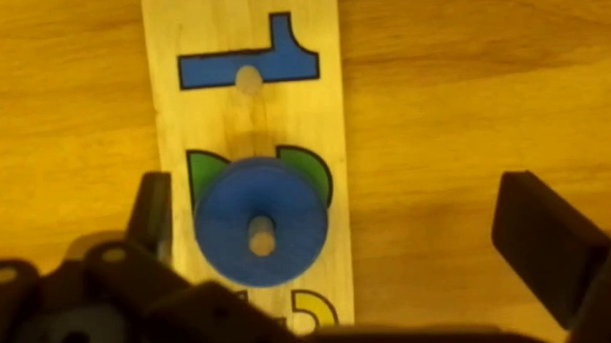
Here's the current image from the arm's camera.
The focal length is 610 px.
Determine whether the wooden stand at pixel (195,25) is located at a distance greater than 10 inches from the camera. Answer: no
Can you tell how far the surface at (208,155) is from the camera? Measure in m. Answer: Estimated at 0.179 meters.
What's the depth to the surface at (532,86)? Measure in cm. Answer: It's 19.0 centimeters away.
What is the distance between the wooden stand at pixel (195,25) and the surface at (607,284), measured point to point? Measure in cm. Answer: I'd say 11.7 centimeters.
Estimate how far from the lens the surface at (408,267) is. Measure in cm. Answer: It's roughly 20.4 centimeters from the lens.
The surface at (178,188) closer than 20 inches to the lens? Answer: yes
